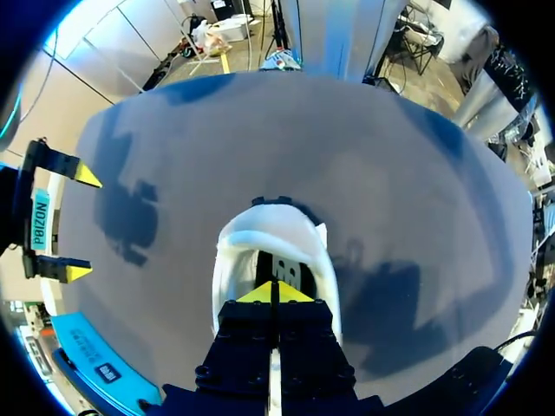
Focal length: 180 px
Would you say the spot at (344,106) sits under 3.6 in away from the camera? Reply YES or NO. -> NO
Would you say the spot at (160,104) sits under 20 in away from the camera? Reply YES or NO. -> YES
Would you say the spot at (123,252) sits under 6.7 in away from the camera? Reply YES or NO. -> NO
Would you say the spot at (196,328) sits under 12 in away from the camera? Reply YES or NO. -> YES
Would you say the spot at (180,340) sits under 5.6 in away from the camera? Reply YES or NO. -> NO
Would you say the spot at (370,113) sits under 4 in away from the camera? Reply YES or NO. -> NO
How far is the spot at (226,66) from where the picture was taken? (Unit: inches) -> 49 in
